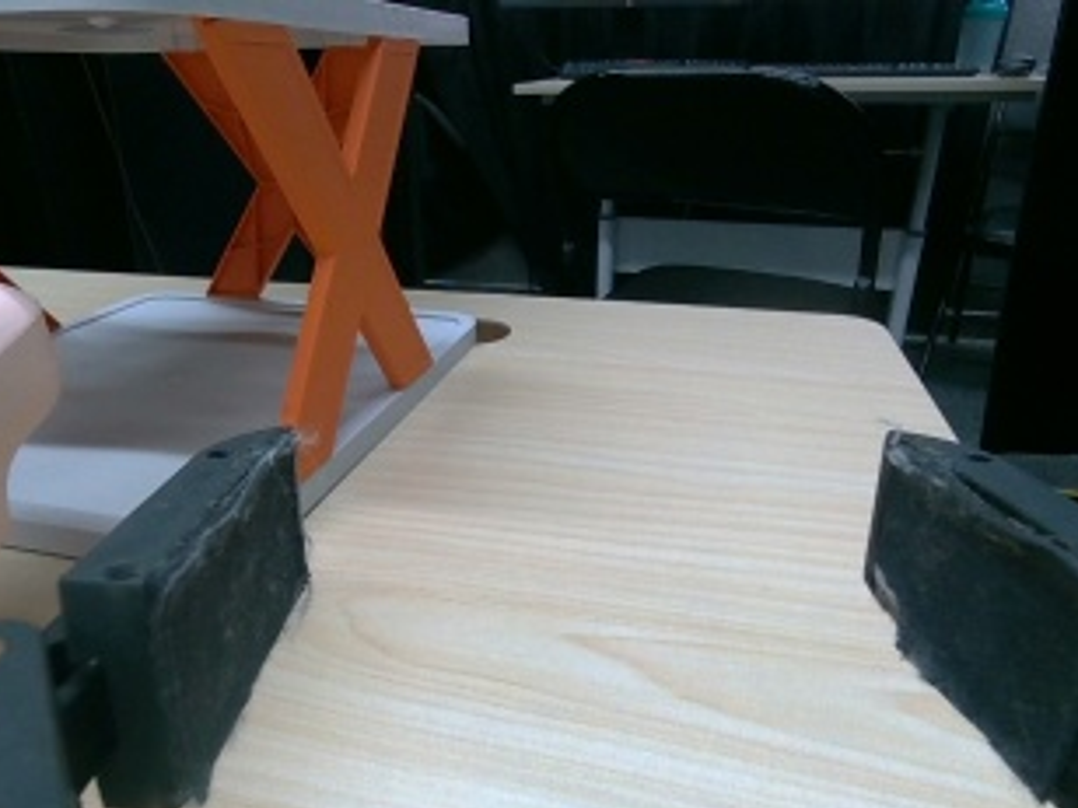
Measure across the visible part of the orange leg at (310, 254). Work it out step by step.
Physical span ≈ 13.6 cm
Endpoints: (302, 63), (320, 461)
Span in pixels = sqrt((320 - 302)^2 + (461 - 63)^2) = 398 px
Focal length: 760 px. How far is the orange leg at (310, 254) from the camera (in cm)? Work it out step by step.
Distance = focal length * physical span / span in pixels = 760 * 13.6 / 398 = 26.0 cm
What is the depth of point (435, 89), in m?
2.121
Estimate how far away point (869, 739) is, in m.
0.184
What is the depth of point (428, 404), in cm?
37.0
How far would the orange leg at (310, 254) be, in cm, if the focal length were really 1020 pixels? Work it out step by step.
Distance = focal length * physical span / span in pixels = 1020 * 13.6 / 398 = 34.9 cm
